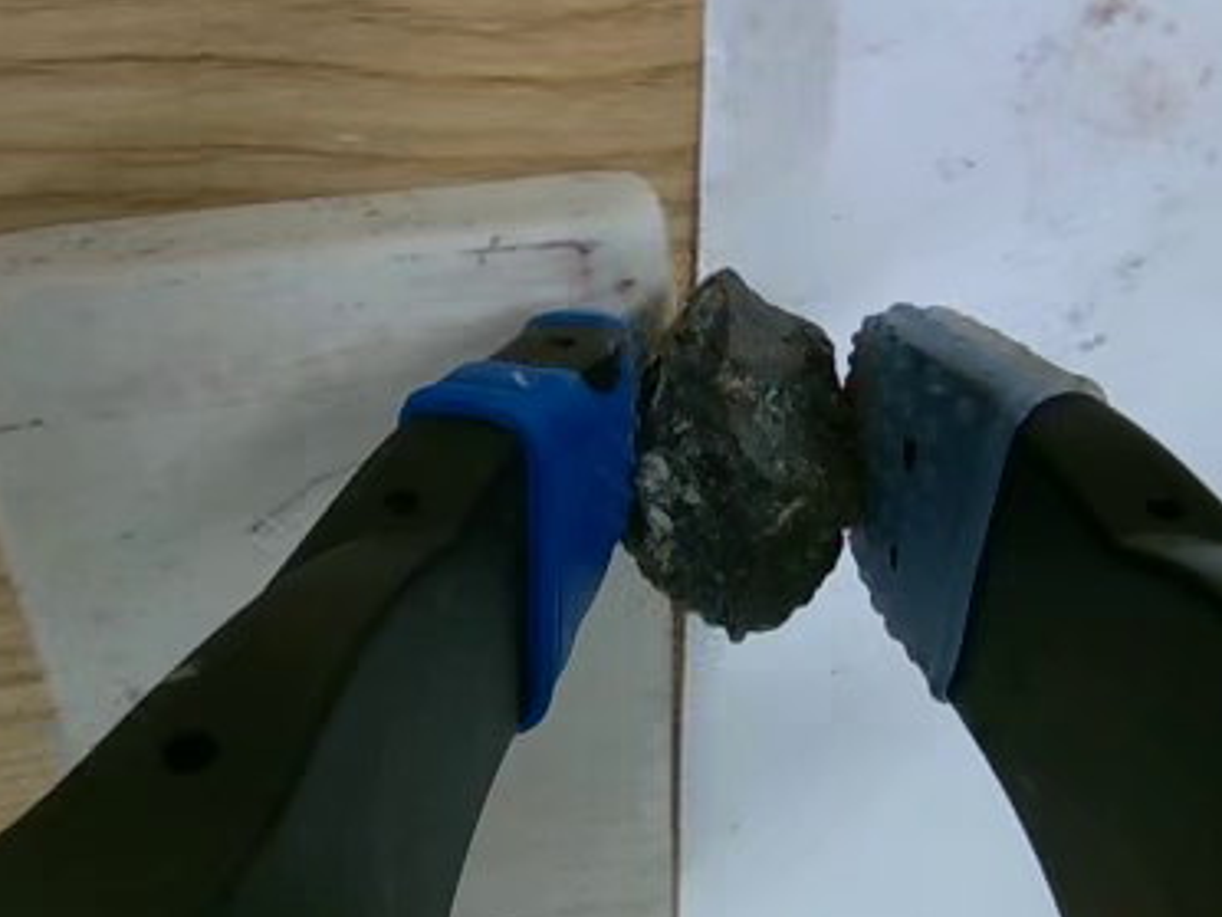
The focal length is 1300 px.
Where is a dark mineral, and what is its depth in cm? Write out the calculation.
Position in the image: (747, 488)
Edge pixels: (663, 591), (821, 333)
Size in the image = √((821 - 663)² + (591 - 333)²) = 303 px
Physical size ≈ 3.2 cm
Depth = focal length · physical size / size in the image = 1300 · 3.2 / 303 = 13.7 cm
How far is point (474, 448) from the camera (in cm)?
10.7
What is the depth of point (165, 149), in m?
0.109
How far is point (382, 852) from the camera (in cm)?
9.0
